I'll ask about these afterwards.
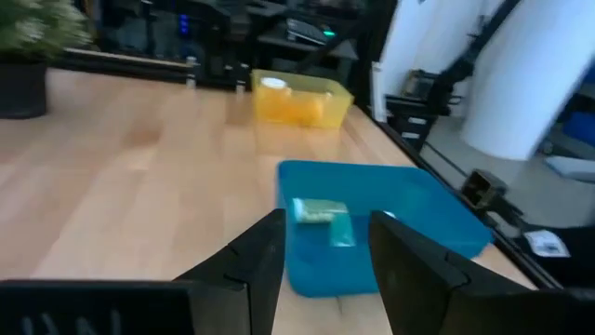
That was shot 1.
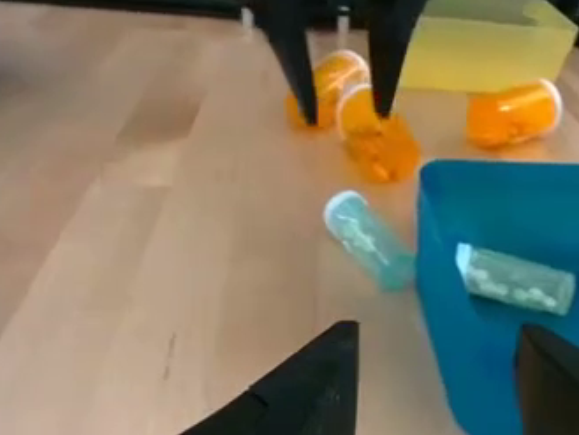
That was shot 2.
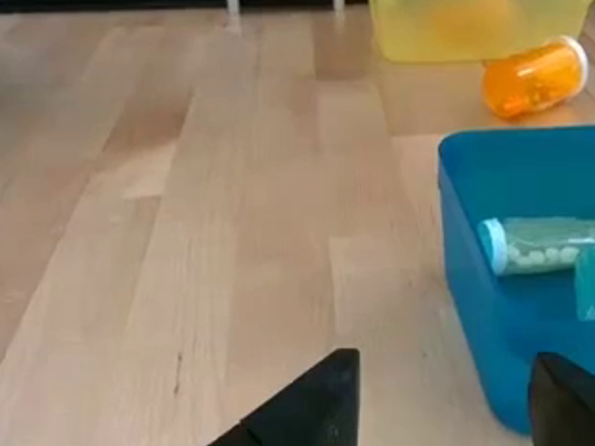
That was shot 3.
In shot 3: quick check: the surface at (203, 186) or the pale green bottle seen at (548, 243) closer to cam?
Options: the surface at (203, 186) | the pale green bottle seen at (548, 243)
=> the pale green bottle seen at (548, 243)
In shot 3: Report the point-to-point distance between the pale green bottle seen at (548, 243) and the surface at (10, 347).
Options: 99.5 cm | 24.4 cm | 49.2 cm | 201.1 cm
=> 24.4 cm
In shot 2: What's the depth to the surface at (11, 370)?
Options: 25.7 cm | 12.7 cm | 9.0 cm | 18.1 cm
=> 25.7 cm
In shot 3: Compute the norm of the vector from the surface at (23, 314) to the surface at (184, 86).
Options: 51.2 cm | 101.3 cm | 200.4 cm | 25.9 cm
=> 25.9 cm
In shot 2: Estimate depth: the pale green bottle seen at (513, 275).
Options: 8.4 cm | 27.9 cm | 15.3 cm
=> 27.9 cm
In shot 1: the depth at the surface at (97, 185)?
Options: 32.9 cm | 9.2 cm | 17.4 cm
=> 32.9 cm
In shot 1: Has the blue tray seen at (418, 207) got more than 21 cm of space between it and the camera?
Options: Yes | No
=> Yes
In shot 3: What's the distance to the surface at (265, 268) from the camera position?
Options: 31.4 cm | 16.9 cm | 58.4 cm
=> 31.4 cm
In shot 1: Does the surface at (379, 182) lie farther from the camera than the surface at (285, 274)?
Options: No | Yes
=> Yes
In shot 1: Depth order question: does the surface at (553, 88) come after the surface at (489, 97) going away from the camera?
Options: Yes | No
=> No
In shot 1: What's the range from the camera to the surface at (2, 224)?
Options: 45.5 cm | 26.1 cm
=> 26.1 cm
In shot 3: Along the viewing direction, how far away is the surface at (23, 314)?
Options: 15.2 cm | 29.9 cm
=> 29.9 cm
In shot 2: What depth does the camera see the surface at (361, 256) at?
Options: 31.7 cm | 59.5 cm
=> 31.7 cm
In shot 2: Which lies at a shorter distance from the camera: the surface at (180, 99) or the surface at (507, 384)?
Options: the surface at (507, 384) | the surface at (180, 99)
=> the surface at (507, 384)
